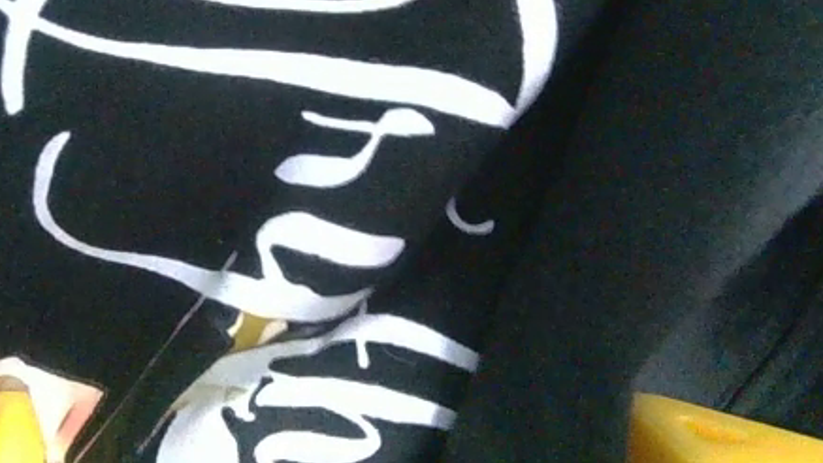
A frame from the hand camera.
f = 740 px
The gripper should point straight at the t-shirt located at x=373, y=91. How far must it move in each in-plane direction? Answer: Right 0.7 cm and up 4.2 cm
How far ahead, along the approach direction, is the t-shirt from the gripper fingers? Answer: About 1.3 cm
